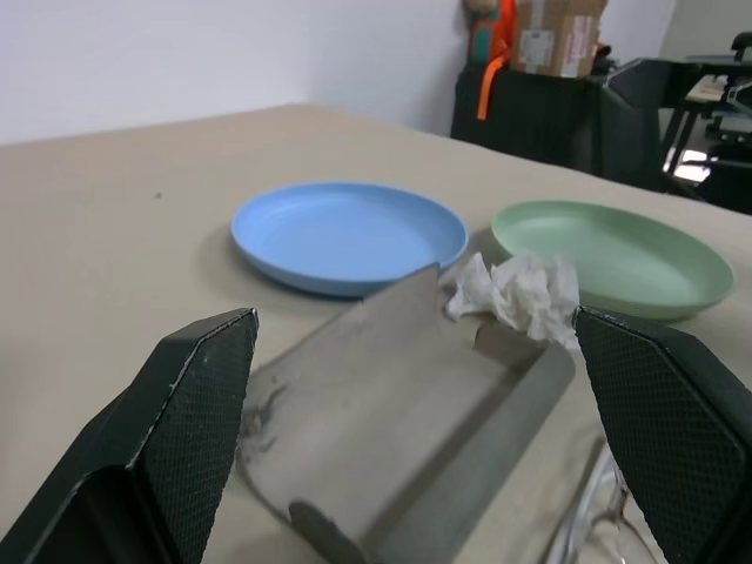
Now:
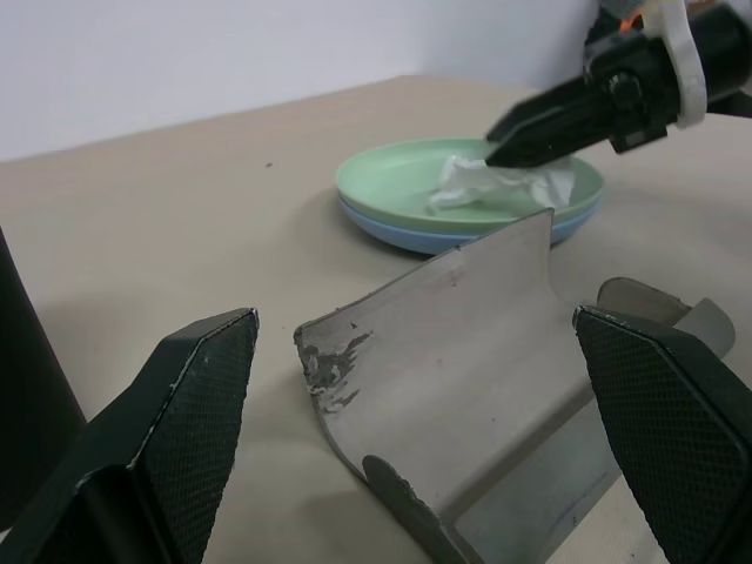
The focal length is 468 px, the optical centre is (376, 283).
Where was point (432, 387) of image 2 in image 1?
[341, 426]
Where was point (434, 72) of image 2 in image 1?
[320, 104]
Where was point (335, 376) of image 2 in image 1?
[257, 427]
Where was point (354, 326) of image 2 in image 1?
[274, 379]
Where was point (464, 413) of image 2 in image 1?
[371, 449]
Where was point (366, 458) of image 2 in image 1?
[293, 502]
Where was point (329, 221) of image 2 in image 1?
[229, 261]
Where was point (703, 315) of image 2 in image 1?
[553, 355]
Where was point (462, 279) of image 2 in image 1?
[365, 328]
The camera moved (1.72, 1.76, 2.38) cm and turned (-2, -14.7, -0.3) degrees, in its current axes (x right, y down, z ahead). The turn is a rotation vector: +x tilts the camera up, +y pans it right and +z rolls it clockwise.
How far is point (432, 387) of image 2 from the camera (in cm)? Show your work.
In image 1: (341, 426)
Lens distortion: small
Corrected for the turn = (341, 426) rotated by (2, 14.7, 0.3) degrees = (461, 410)
Shift in x = 461 - 432 = 29 px
Pixels from centre = 461 - 376 = 85 px
Depth = (focal length × move right - pixels from centre × move ahead) / shift = (468 × 1.72 - 85 × 2.38) / 29 = (804.96 - 202.3) / 29 = 602.66 / 29 = 20.8 cm
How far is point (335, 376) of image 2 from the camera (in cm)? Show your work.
In image 1: (257, 427)
Lens distortion: small
Corrected for the turn = (257, 427) rotated by (2, 14.7, 0.3) degrees = (379, 405)
Shift in x = 379 - 335 = 44 px
Pixels from centre = 379 - 376 = 3 px
Depth = (focal length × move right - pixels from centre × move ahead) / shift = (468 × 1.72 - 3 × 2.38) / 44 = (804.96 - 7.14) / 44 = 797.82 / 44 = 18.1 cm
